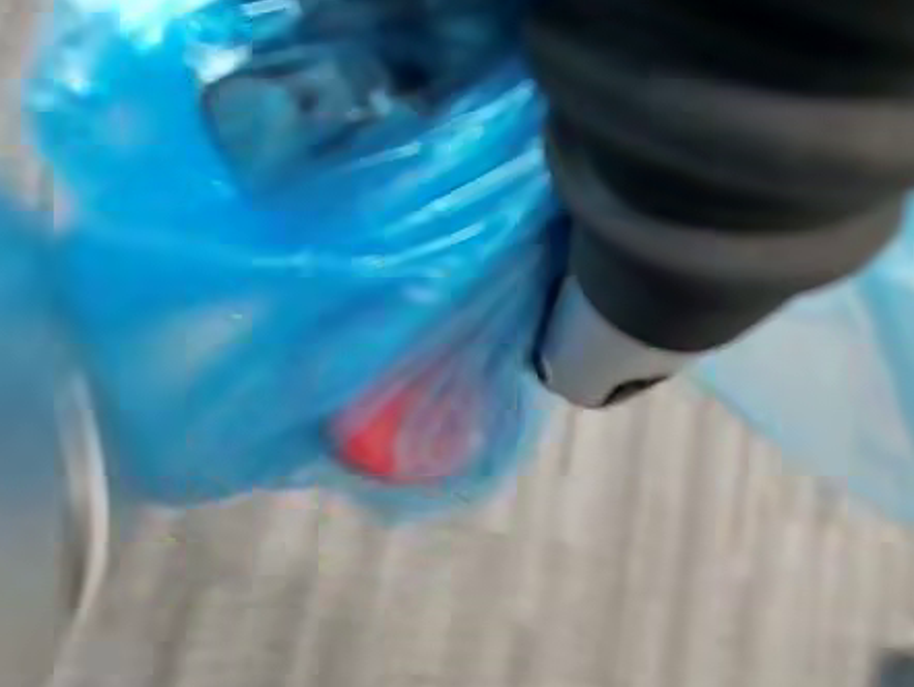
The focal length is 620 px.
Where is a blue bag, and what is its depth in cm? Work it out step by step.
Position in the image: (228, 232)
Edge pixels: (61, 249), (557, 234)
Span in the image = sqrt((557 - 61)^2 + (249 - 234)^2) = 496 px
True span ≈ 6.8 cm
Distance from the camera = focal length * true span / span in the image = 620 * 6.8 / 496 = 8.5 cm
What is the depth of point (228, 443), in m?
0.10
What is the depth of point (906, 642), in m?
1.14
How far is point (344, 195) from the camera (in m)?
0.08
